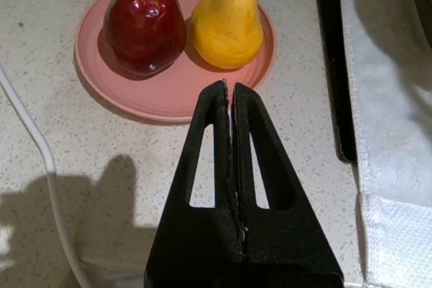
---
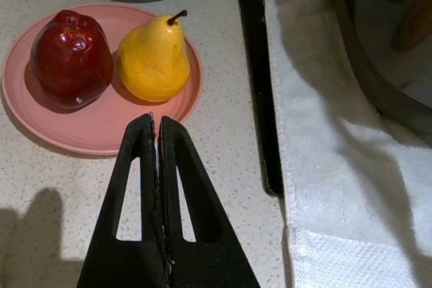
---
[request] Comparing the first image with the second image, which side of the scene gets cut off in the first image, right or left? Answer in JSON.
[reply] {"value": "right"}
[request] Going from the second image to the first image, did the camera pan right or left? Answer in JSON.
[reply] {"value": "left"}
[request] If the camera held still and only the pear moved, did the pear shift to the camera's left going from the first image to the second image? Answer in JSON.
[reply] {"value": "yes"}
